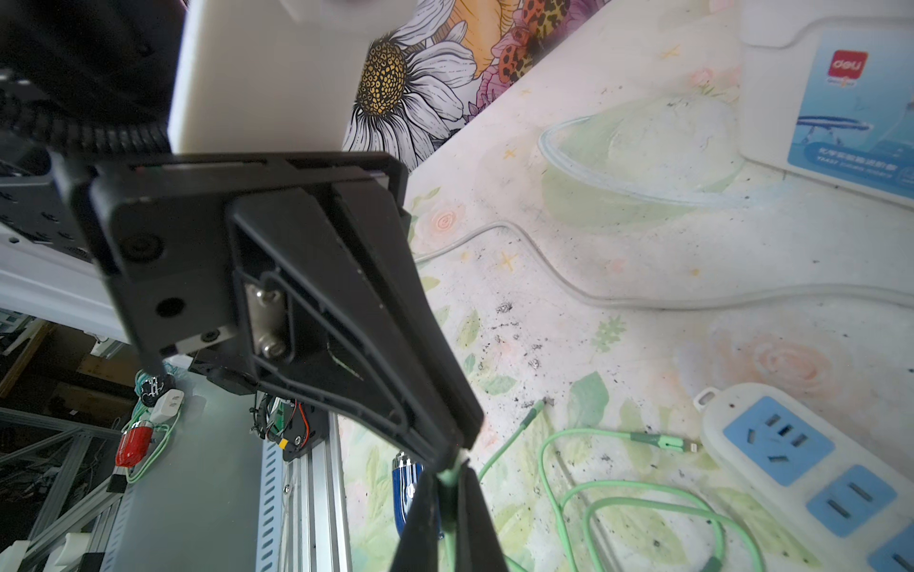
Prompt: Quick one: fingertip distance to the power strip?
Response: 208 mm

